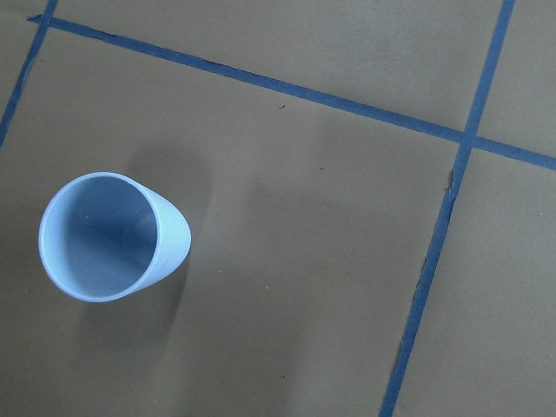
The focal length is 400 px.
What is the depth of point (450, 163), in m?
0.334
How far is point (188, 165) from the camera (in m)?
0.350
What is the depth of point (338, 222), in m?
0.336
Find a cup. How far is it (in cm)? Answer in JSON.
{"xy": [113, 238], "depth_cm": 32.5}
